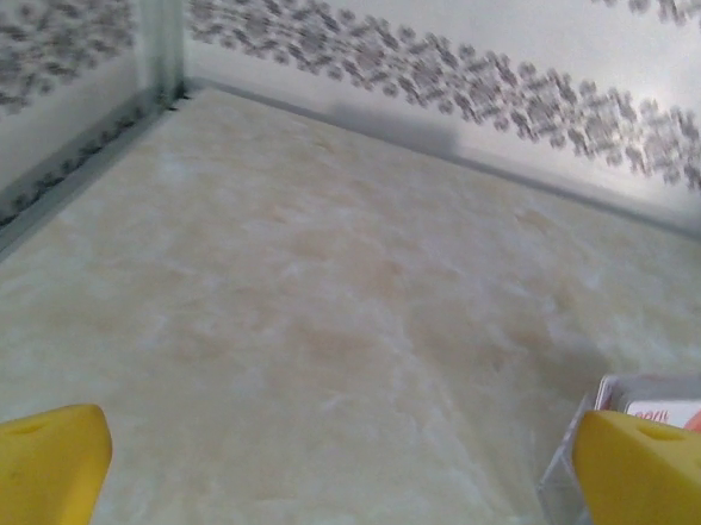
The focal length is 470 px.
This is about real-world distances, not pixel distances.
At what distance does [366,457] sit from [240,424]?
0.234 ft

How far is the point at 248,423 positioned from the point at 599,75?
426mm

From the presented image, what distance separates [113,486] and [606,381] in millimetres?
244

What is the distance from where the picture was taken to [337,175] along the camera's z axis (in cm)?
43.6

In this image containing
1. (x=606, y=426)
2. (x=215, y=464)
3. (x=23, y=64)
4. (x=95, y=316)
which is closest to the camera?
(x=606, y=426)

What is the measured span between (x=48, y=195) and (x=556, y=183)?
0.494 meters

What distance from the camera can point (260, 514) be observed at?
0.225 m

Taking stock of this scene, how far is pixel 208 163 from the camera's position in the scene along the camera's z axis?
1.343 ft

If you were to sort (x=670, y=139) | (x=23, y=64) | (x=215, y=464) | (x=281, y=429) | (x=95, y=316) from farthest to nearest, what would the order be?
(x=670, y=139) → (x=23, y=64) → (x=95, y=316) → (x=281, y=429) → (x=215, y=464)

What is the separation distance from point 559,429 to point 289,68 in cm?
41.8

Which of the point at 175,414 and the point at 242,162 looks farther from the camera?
the point at 242,162

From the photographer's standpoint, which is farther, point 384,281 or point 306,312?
point 384,281

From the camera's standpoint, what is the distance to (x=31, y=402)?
0.238 metres

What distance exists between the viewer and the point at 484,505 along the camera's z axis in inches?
9.90

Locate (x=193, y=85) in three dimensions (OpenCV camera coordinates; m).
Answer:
(-0.177, -0.201, 0.522)

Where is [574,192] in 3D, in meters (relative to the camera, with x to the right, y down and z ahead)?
(0.241, -0.076, 0.510)

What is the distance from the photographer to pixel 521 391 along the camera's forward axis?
0.308m

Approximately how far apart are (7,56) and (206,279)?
21.9 centimetres

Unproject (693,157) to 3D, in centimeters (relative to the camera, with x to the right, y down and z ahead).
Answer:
(33.5, -10.3, 46.2)

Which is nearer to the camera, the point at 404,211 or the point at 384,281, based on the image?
the point at 384,281

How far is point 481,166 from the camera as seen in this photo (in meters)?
0.513

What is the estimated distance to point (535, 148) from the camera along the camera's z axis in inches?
19.35

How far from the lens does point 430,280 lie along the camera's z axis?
14.33 inches
